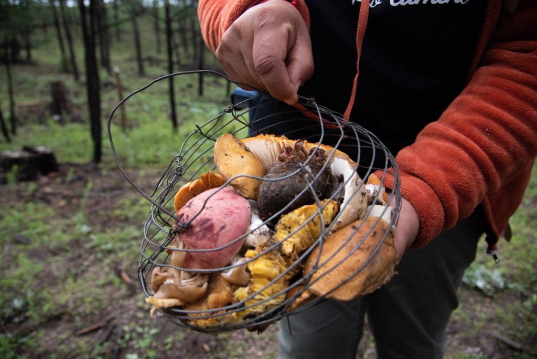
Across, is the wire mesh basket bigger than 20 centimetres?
Yes.
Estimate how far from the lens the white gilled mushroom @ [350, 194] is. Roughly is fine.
41 centimetres.
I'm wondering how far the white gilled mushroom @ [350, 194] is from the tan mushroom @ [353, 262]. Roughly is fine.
7 centimetres.
